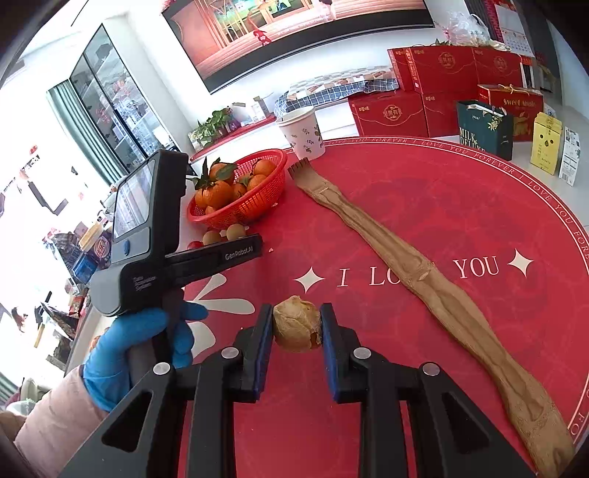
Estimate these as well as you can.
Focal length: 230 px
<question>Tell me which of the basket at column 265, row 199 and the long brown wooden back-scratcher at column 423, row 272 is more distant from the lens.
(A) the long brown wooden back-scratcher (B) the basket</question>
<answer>B</answer>
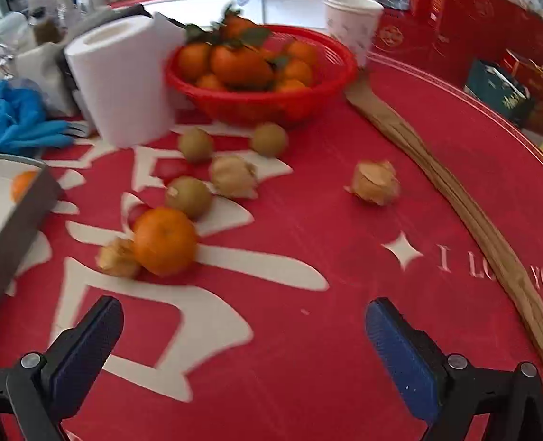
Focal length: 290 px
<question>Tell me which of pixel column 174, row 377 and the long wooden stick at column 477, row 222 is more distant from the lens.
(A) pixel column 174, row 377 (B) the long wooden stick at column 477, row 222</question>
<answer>B</answer>
